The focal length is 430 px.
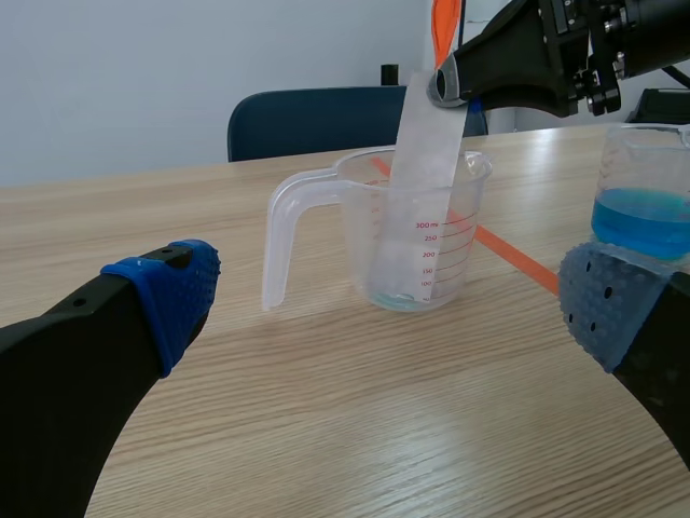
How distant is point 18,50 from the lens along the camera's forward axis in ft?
3.63

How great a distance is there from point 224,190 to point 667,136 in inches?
17.07

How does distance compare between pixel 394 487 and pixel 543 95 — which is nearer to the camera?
pixel 394 487

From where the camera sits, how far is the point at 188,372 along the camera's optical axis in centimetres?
22.8

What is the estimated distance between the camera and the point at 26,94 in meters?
1.15

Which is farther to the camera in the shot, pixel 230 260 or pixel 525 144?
pixel 525 144

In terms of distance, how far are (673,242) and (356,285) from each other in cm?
23.9

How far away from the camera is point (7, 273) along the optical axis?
0.33 meters

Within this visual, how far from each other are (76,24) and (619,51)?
1.37 meters

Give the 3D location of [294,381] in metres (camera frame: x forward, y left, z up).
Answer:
(0.221, 0.028, -0.060)

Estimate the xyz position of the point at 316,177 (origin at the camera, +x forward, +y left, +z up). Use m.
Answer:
(0.245, 0.019, 0.052)

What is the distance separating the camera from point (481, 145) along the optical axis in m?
0.66

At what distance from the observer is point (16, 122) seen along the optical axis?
1.17 meters

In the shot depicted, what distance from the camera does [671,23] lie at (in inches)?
8.04

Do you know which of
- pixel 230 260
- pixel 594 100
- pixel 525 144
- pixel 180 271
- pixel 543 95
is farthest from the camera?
pixel 525 144

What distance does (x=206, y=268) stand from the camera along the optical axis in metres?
0.10

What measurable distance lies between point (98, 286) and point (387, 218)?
165mm

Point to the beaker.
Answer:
[415, 231]
